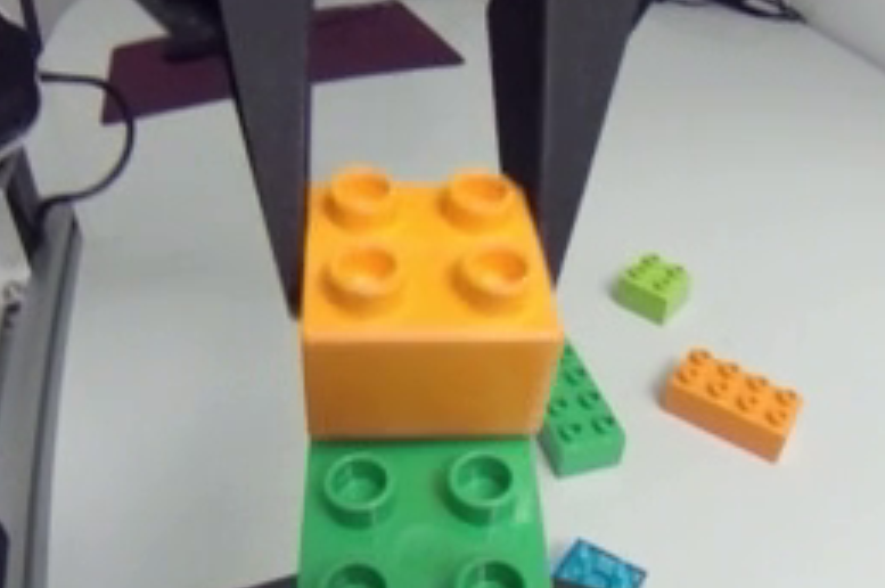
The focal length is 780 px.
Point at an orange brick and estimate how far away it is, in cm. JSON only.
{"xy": [425, 285], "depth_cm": 9.6}
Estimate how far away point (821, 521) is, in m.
0.320
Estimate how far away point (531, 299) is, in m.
0.095
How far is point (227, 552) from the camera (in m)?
0.313
